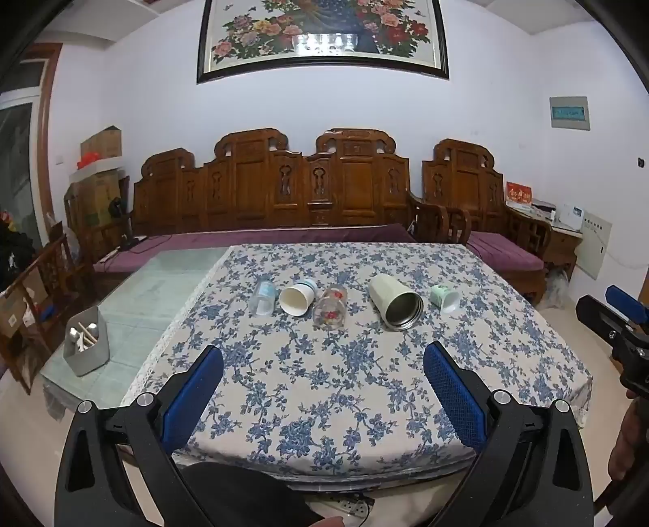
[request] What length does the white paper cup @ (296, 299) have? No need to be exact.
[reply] About 4in, I think.
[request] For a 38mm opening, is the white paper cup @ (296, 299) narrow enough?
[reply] no
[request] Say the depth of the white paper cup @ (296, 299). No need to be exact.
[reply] 22in from the camera.
